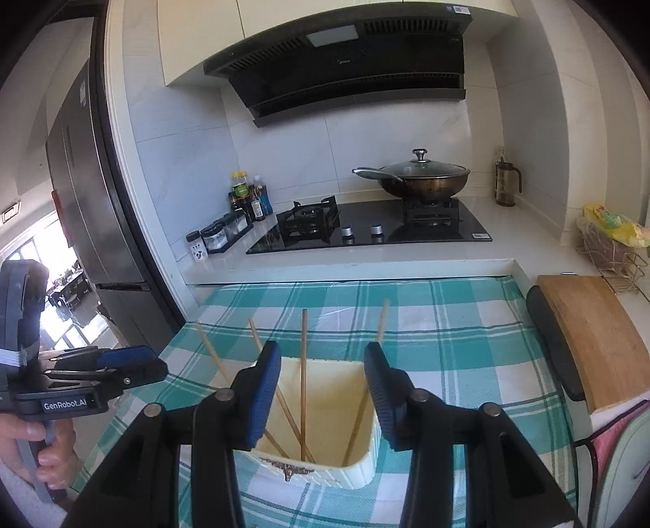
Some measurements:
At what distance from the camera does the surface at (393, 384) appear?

85 mm.

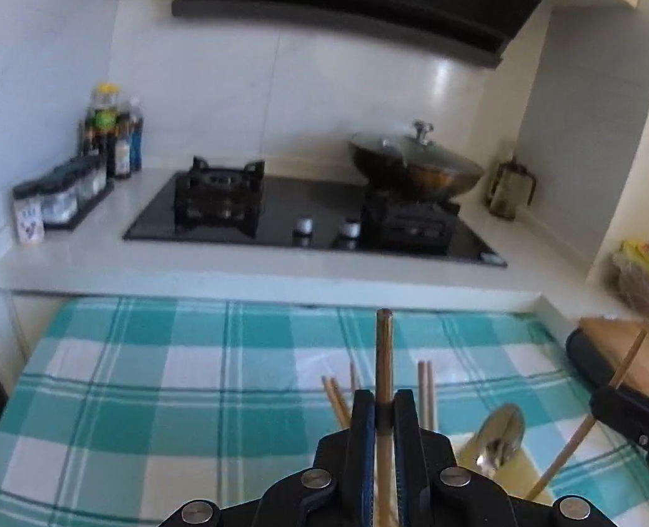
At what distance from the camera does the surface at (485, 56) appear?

881 mm.

